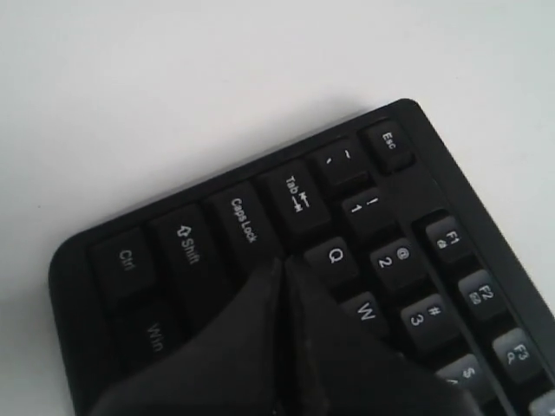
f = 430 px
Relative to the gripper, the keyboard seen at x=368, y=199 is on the right.
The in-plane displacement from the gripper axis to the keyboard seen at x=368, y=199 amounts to 3 cm to the right and 2 cm up.
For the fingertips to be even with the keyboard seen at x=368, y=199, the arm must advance 3 cm.
